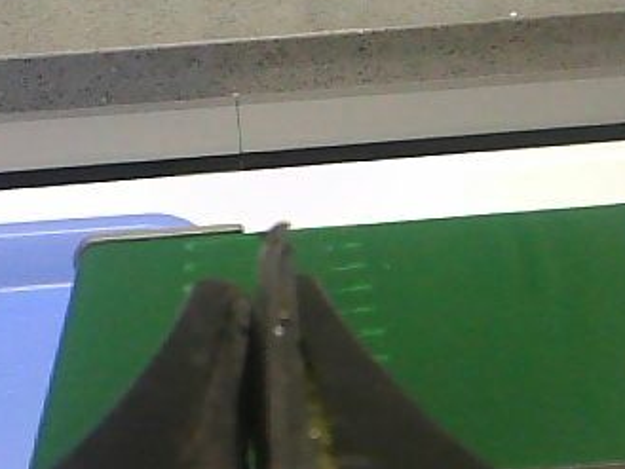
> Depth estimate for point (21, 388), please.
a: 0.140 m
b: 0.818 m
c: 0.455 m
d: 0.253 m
c
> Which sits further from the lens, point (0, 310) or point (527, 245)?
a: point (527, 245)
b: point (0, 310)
b
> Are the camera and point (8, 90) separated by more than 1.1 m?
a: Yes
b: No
b
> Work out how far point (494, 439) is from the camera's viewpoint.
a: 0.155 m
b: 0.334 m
b
